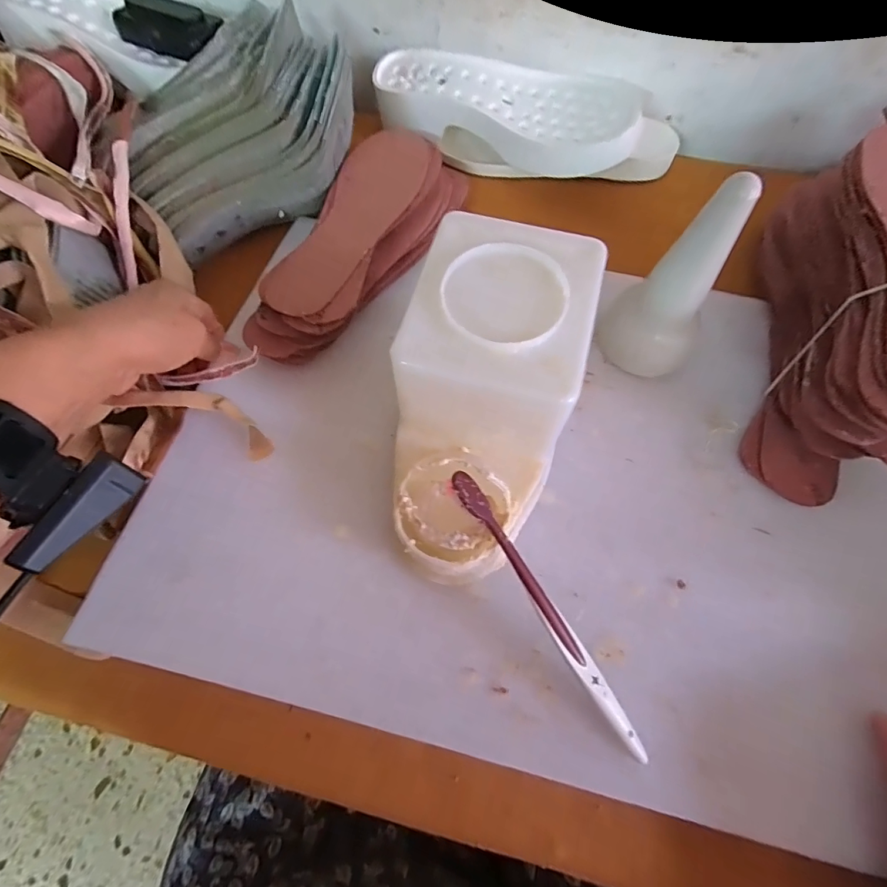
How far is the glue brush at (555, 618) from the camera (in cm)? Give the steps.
Edges: (454, 472), (648, 762)
Real size parallel to the image plane ≈ 19.7 cm
Apparent size = √((648 - 454)² + (762 - 472)²) = 349 px
Focal length ≈ 450 px
Depth = focal length × real size / apparent size = 450 × 19.7 / 349 = 25.4 cm
